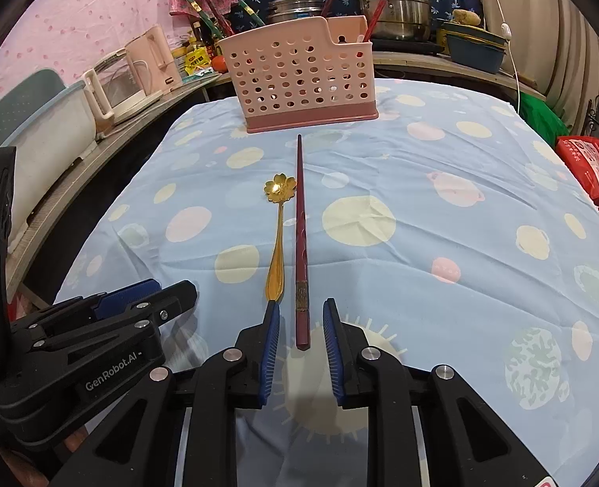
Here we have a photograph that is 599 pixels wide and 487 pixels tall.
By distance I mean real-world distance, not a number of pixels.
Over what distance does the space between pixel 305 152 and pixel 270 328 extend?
202 millimetres

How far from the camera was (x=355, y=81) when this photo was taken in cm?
24.7

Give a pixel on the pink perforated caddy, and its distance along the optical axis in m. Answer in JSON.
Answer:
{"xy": [301, 81], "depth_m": 0.256}

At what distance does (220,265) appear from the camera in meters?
0.170

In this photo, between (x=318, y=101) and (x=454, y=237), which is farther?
(x=318, y=101)

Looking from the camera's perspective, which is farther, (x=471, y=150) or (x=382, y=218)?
(x=471, y=150)

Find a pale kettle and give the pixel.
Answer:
(119,84)

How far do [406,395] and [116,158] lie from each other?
0.787 m

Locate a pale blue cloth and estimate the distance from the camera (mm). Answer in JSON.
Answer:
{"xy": [438, 235], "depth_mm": 149}

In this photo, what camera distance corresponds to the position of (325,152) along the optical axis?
238 mm

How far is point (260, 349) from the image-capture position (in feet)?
0.266

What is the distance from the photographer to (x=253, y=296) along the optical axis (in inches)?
5.84

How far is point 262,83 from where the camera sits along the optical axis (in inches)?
10.22

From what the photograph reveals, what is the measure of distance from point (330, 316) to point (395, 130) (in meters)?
0.241

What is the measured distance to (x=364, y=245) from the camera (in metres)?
0.156

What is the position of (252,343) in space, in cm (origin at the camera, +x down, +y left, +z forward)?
(3.7, 1.8, 8.5)

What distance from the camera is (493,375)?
84mm

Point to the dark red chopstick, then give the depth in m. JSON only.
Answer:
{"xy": [299, 235], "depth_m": 0.172}

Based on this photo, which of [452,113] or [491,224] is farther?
[452,113]

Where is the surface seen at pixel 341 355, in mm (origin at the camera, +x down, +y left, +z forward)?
(39, -15, 78)
